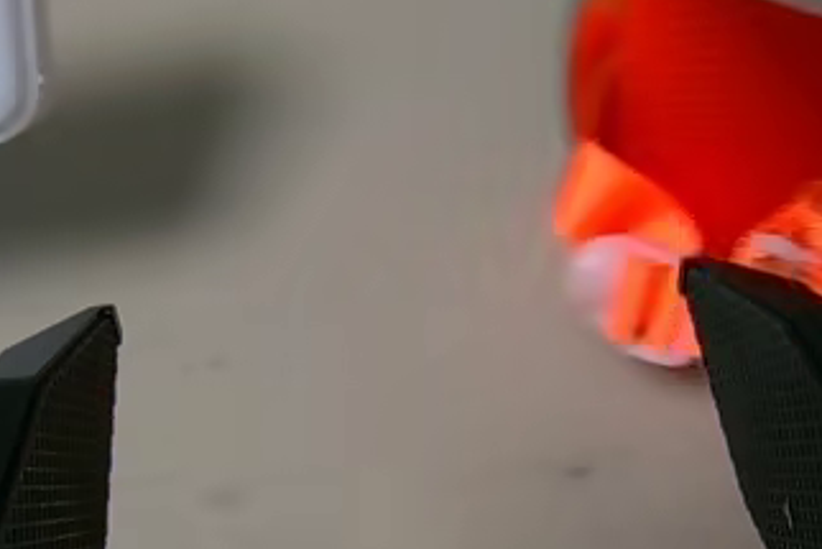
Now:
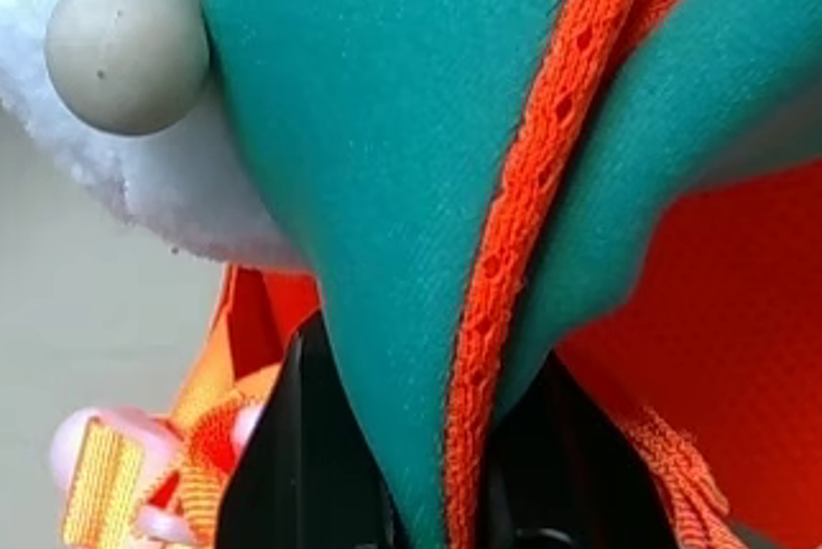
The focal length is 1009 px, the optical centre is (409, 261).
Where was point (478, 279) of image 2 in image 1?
moved
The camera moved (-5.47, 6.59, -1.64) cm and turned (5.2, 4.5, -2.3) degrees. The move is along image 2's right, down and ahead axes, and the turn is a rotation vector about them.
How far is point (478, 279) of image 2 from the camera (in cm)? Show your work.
Same point in image 1: it moved, so can't triangulate
Depth by eye: about 7.9 cm
